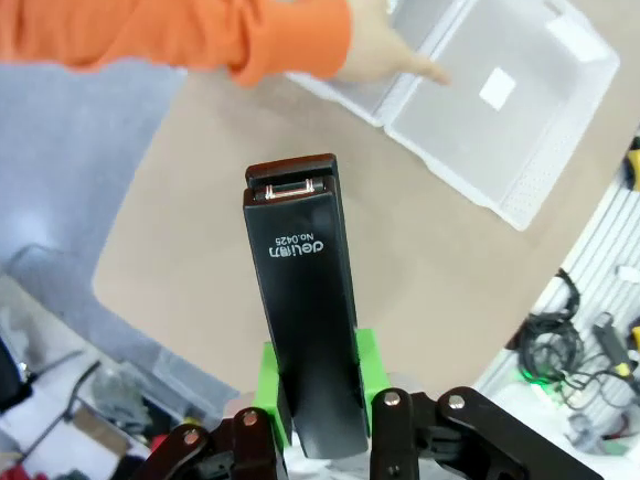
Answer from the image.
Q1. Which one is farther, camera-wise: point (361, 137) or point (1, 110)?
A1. Point (1, 110) is farther.

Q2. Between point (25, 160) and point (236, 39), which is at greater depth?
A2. Point (25, 160) is further away.

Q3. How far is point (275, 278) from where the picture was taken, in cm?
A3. I'd estimate 12.2 centimetres.

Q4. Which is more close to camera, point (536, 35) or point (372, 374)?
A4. Pretty sure it's point (372, 374).

